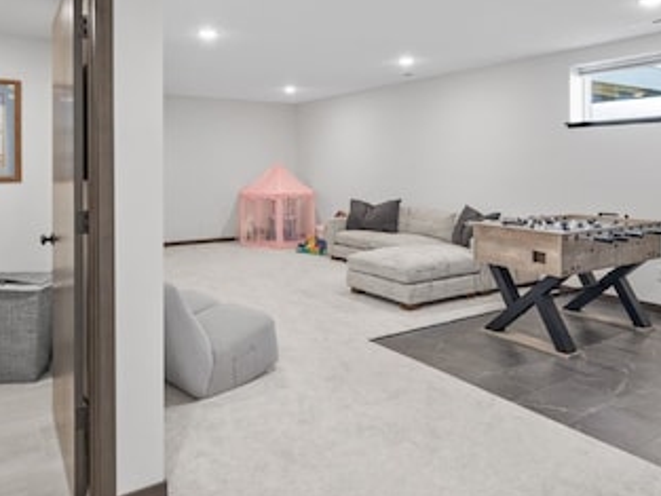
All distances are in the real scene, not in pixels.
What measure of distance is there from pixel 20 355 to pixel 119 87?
2.08 meters

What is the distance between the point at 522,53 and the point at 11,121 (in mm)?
4673

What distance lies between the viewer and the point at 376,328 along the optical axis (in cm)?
436

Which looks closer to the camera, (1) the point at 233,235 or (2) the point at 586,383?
(2) the point at 586,383

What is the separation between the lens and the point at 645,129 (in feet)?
15.9

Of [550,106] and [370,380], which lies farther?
[550,106]

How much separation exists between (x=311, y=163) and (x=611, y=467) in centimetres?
725

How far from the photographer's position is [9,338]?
3128mm

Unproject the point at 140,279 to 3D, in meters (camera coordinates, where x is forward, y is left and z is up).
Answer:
(1.98, 0.71, -0.11)

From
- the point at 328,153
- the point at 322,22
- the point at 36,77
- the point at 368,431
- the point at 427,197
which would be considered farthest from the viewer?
the point at 328,153

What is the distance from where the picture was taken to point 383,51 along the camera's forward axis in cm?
526

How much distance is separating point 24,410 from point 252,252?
5.11 metres

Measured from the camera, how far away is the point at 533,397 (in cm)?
315

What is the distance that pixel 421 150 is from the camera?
7.11 m

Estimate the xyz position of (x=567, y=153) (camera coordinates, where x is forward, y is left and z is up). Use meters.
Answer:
(5.44, -2.32, 0.98)

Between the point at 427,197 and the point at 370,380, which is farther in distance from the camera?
the point at 427,197

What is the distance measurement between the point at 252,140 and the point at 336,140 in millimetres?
1467

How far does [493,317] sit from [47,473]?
3.44m

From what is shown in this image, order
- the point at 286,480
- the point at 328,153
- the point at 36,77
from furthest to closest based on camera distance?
the point at 328,153 → the point at 36,77 → the point at 286,480

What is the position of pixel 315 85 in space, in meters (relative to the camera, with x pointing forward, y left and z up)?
(7.40, 0.23, 2.32)

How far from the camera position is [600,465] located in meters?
2.47

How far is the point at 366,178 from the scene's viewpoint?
8070 millimetres

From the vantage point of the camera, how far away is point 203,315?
11.2ft
